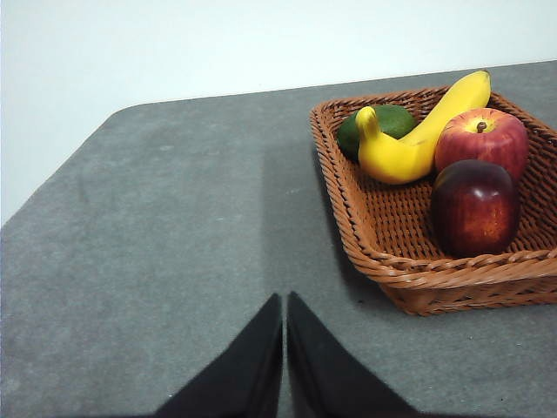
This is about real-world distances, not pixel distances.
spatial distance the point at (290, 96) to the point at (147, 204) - 352mm
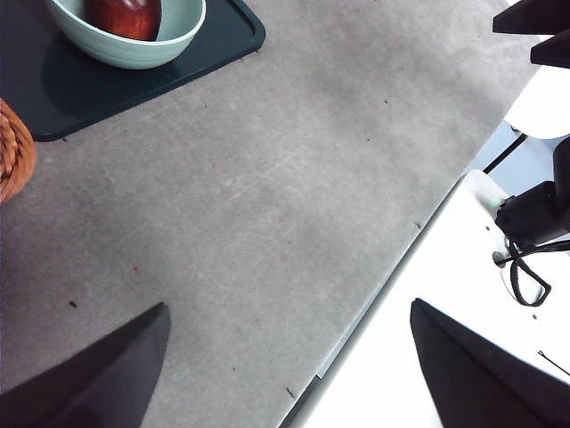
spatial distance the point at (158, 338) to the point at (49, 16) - 336mm
